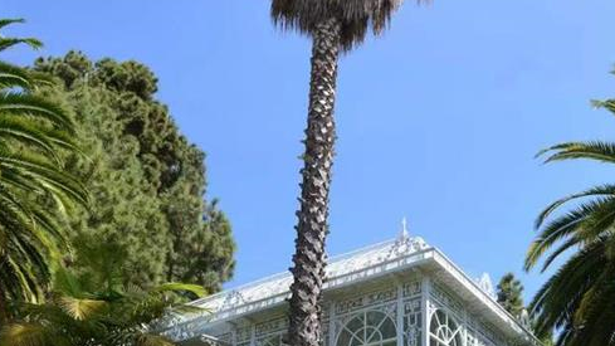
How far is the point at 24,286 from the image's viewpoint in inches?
819

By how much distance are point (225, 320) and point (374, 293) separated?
3099 mm

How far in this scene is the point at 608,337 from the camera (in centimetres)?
2034

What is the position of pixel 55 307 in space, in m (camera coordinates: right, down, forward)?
(-4.21, 2.26, 20.87)

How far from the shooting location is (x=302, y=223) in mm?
18195

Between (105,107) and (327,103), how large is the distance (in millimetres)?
13455

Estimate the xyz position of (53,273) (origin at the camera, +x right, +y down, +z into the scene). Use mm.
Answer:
(-4339, 1723, 21314)

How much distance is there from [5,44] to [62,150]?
3.08 meters

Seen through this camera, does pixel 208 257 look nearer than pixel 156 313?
No

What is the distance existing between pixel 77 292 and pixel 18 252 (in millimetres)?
2413

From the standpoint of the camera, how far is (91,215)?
26674 mm

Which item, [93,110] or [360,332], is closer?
[360,332]

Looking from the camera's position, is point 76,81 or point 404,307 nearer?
point 404,307

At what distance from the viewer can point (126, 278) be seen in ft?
88.1

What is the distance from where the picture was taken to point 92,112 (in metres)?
30.1

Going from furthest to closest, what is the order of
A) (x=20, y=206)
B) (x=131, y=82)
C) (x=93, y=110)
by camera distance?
(x=131, y=82) > (x=93, y=110) > (x=20, y=206)

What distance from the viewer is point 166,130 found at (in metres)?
36.1

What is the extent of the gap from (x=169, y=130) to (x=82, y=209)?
1059 cm

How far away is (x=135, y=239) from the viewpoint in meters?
27.3

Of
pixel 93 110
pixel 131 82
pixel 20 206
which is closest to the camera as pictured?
pixel 20 206

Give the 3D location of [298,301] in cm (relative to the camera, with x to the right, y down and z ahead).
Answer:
(-13, 183, 1758)

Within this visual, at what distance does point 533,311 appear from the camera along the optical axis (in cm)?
2193

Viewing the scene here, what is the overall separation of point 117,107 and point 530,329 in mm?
15720
